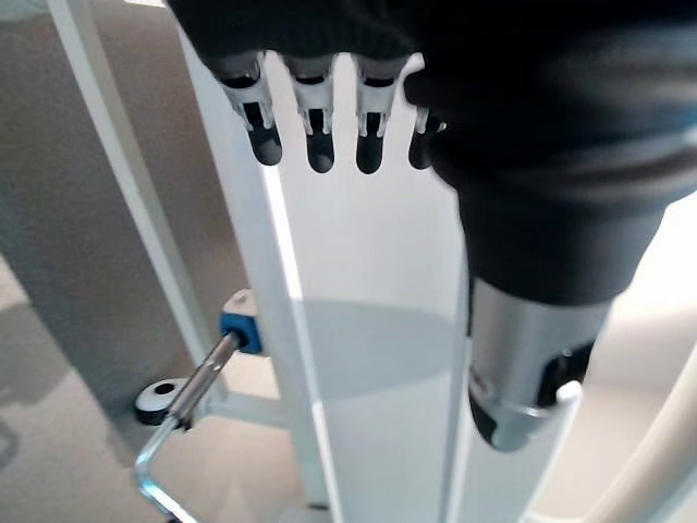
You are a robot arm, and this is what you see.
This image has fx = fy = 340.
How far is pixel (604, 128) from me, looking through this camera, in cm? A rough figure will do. 5cm
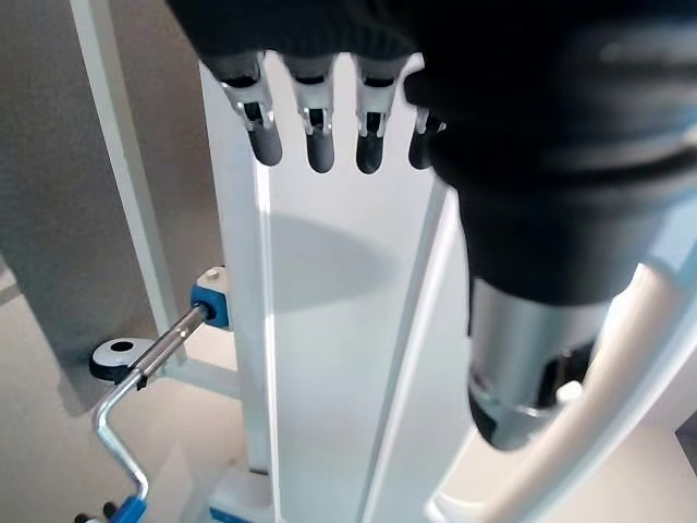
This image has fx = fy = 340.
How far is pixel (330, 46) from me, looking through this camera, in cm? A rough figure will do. 7cm
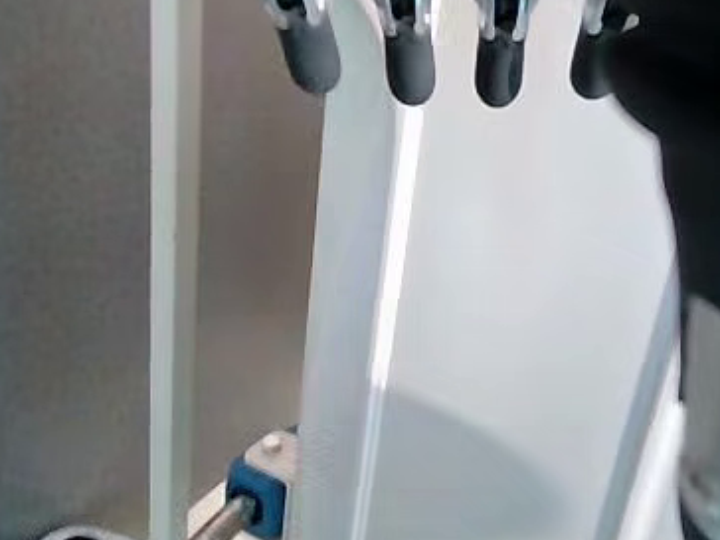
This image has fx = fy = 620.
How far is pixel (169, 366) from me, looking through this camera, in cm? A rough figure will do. 54cm
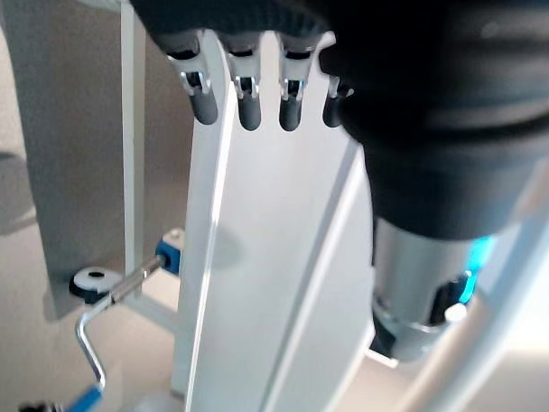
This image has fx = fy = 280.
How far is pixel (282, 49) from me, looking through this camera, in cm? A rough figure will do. 14cm
